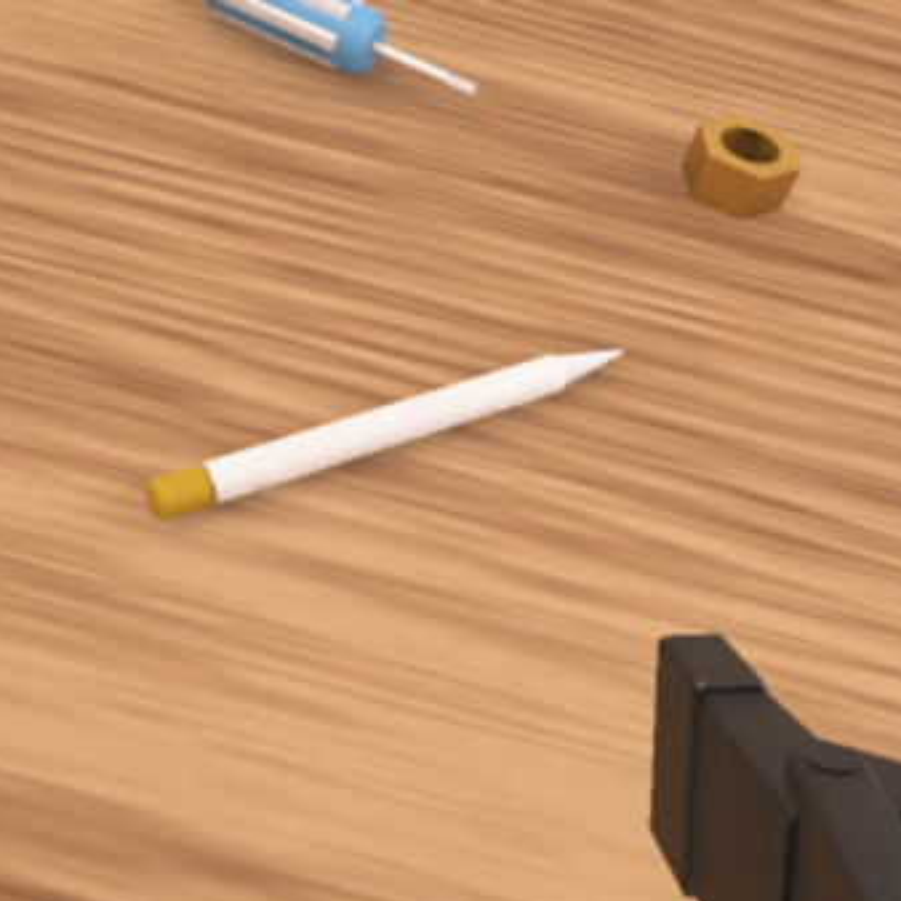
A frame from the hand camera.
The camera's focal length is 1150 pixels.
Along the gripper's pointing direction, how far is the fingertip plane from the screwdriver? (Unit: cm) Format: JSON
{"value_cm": 29.2}
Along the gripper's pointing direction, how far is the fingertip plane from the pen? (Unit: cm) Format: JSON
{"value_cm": 15.5}
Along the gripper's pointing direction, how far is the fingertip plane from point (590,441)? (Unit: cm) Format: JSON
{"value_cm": 17.7}
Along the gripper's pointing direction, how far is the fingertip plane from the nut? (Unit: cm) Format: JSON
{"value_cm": 26.3}
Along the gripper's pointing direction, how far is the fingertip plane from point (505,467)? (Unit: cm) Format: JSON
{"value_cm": 16.5}
